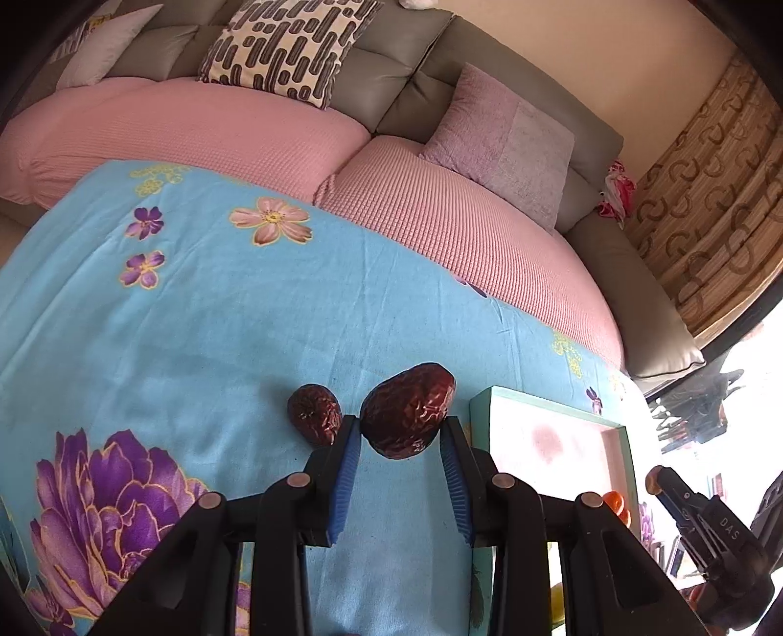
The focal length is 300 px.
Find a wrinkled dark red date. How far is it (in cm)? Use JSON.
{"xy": [401, 416], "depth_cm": 11.3}
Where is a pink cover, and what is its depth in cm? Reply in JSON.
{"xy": [420, 204], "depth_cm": 42.5}
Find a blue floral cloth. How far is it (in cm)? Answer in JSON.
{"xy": [167, 307], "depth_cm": 17.5}
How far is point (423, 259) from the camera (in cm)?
34.5
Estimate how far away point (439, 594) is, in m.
0.157
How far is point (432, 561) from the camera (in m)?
0.171
